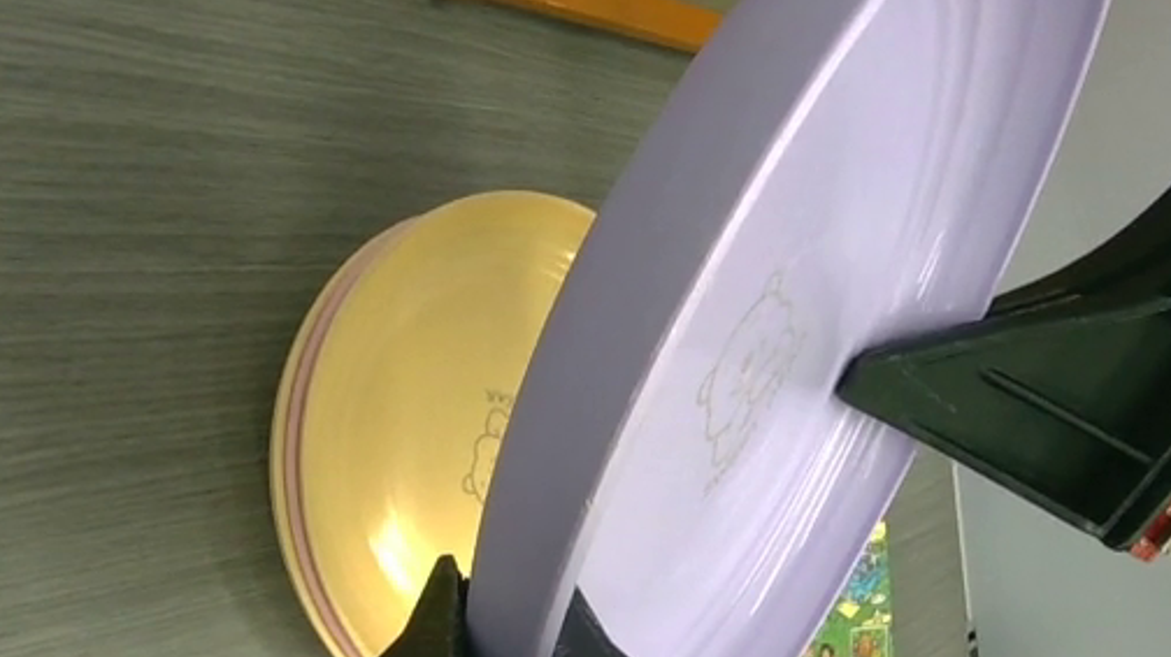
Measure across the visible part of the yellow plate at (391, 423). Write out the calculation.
Physical size: about 15.4 cm
Opposite edges: (319, 632), (472, 199)
Apparent size = sqrt((472 - 319)^2 + (632 - 199)^2) = 459 px
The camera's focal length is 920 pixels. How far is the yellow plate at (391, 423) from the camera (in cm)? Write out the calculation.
Depth = focal length * physical size / apparent size = 920 * 15.4 / 459 = 30.9 cm
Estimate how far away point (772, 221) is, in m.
0.165
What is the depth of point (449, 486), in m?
0.337
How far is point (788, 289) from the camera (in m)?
0.189
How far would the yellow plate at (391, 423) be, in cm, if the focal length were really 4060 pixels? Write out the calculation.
Depth = focal length * physical size / apparent size = 4060 * 15.4 / 459 = 136.2 cm
